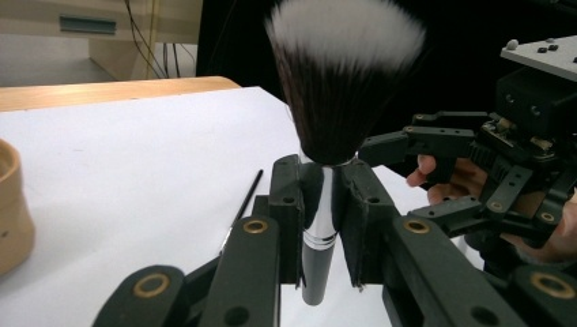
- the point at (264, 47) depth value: 132.5cm
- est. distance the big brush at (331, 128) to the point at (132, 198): 26.5cm
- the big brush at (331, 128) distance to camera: 7.5cm
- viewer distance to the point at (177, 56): 180.9cm
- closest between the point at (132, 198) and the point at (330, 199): The point at (330, 199)
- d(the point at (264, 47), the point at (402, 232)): 137.5cm
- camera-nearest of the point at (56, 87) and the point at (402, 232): The point at (402, 232)
